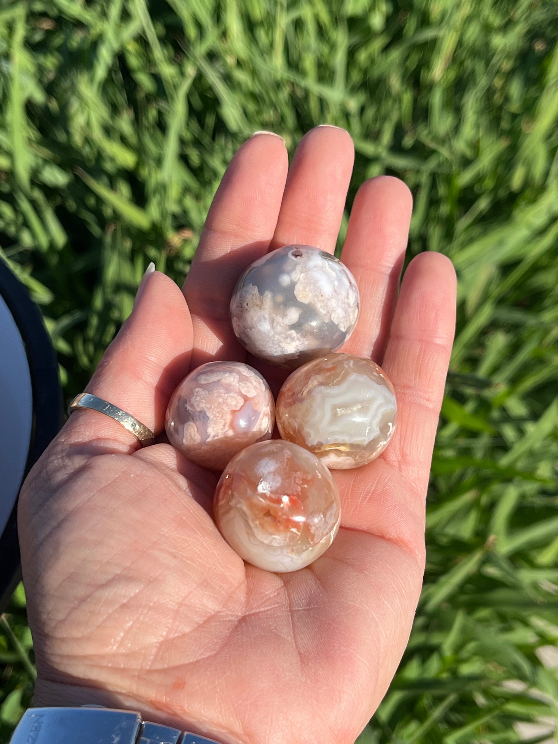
depth reading for the gold ring (centimeters): 23.1
estimated depth of the flower agate sphere near x=277, y=506 (centimeters): 22.1
camera range to the gray agate sphere near x=294, y=305 (centimeters): 24.6
3D dist the gray agate sphere near x=294, y=305 to the flower agate sphere near x=277, y=506 (centimeters): 5.3
the spot at pixel x=221, y=405 depth value (centimeters): 23.4
camera-to-spot at pixel x=319, y=155 distance (centimeters): 28.3
